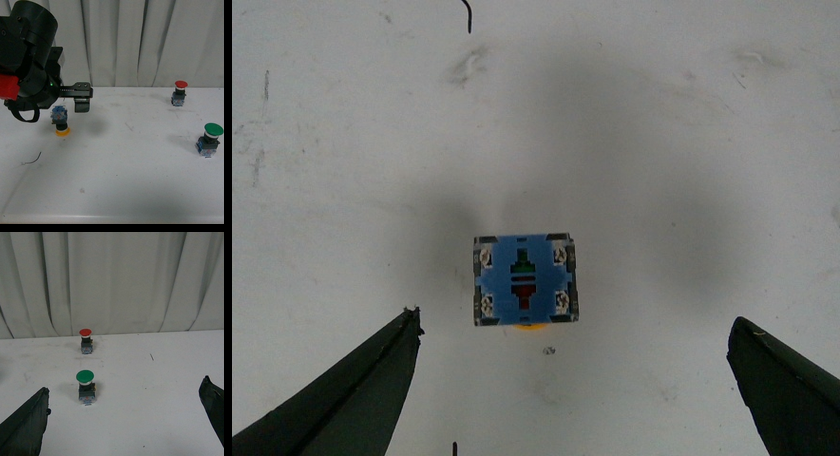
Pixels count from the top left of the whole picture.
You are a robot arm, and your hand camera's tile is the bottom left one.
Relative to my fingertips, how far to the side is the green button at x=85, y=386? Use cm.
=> 4.5 centimetres to the left, more or less.
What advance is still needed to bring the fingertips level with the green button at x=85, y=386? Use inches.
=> 8.8 inches from the fingertips.
